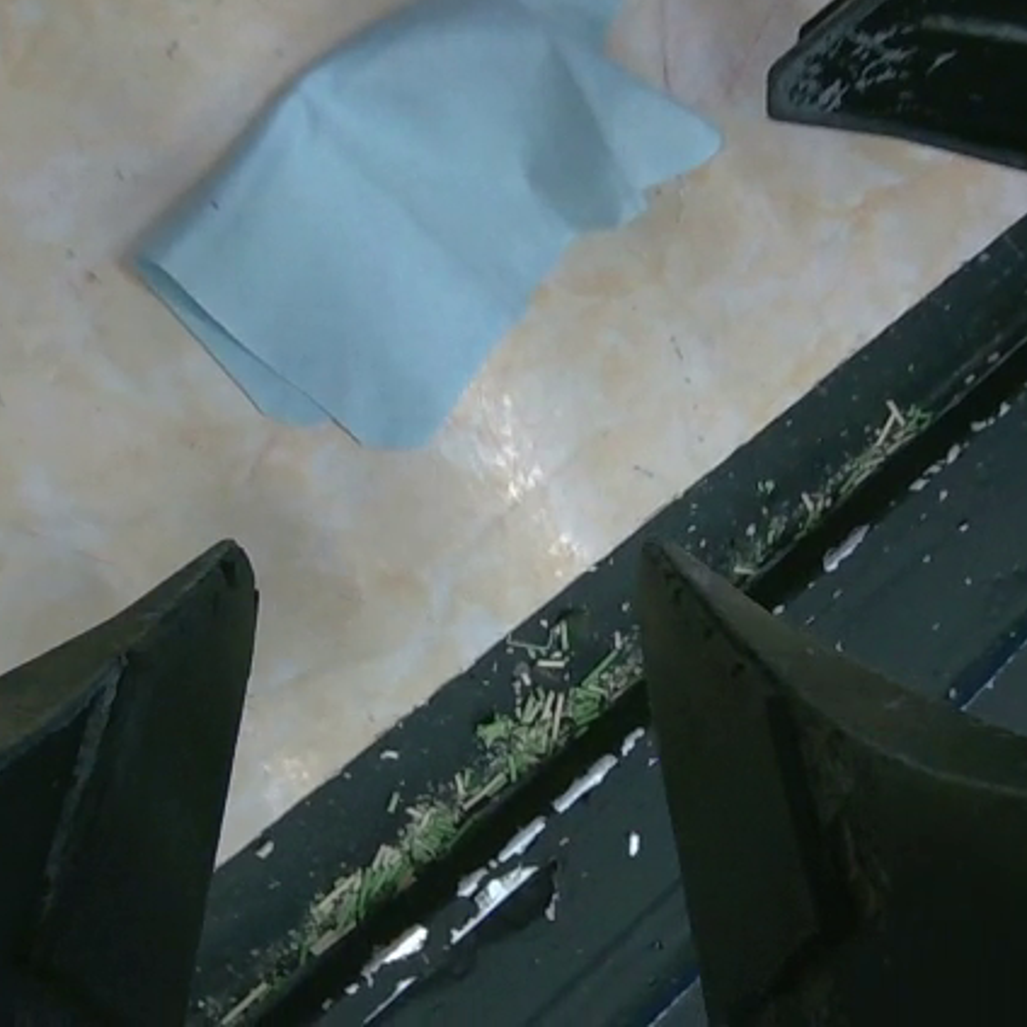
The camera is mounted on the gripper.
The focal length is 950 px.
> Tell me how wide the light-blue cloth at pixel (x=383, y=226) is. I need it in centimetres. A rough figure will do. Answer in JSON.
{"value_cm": 7}
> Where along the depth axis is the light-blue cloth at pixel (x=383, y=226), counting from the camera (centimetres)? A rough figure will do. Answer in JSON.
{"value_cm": 21}
